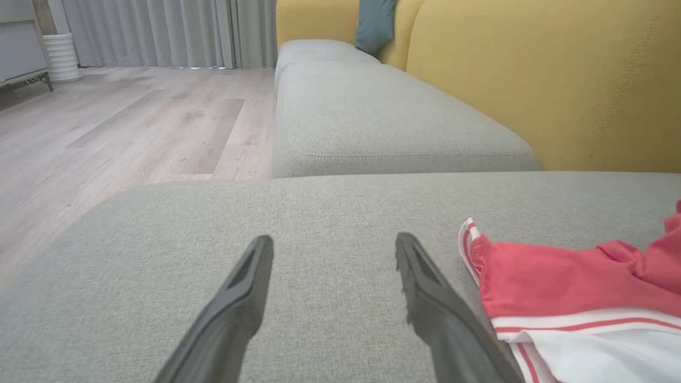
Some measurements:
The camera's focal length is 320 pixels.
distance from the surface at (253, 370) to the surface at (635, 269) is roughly 0.268 m
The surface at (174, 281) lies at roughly 0.243 m from the camera.
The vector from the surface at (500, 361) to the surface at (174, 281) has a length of 0.250 m.
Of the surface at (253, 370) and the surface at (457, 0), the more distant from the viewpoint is the surface at (457, 0).
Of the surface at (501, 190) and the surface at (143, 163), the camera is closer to the surface at (501, 190).
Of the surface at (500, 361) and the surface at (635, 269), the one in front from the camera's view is the surface at (500, 361).
